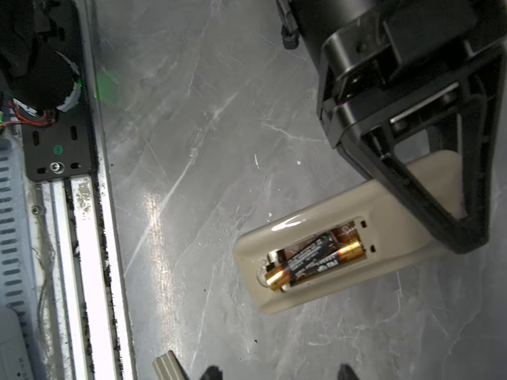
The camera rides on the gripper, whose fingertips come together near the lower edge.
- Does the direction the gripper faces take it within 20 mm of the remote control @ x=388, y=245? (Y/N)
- N
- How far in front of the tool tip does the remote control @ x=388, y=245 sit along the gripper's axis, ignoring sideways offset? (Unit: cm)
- about 6.0 cm
